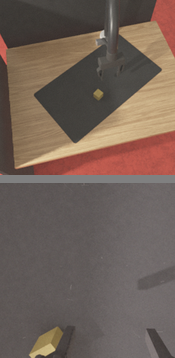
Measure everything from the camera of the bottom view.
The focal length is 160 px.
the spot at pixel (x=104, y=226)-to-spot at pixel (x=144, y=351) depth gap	0.045 m
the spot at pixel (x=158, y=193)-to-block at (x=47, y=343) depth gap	0.031 m
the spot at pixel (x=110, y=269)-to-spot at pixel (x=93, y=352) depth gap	0.039 m
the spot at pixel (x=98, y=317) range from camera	0.232 m
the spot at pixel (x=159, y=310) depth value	0.221 m
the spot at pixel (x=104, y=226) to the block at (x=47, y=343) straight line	0.172 m
